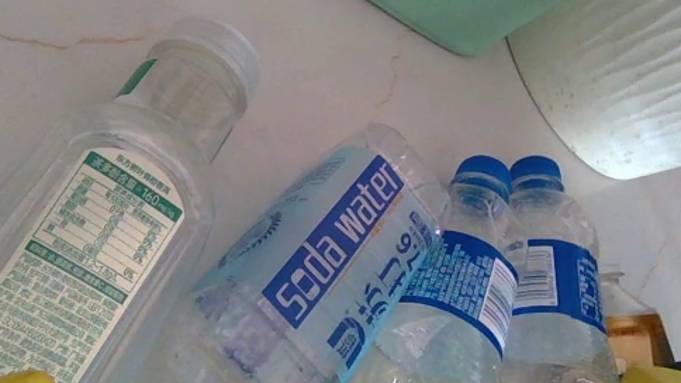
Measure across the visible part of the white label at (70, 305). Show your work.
True size ≈ 2.8 cm
Opposite edges: (8, 262), (110, 332)
Size in pixels = sqrt((110 - 8)^2 + (332 - 262)^2) = 124 px
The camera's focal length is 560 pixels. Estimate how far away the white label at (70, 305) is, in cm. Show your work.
Distance = focal length * true size / size in pixels = 560 * 2.8 / 124 = 12.6 cm
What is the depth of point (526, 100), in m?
0.40
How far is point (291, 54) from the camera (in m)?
0.28
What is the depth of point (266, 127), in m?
0.25
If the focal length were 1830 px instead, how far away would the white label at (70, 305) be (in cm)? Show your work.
Distance = focal length * true size / size in pixels = 1830 * 2.8 / 124 = 41.3 cm
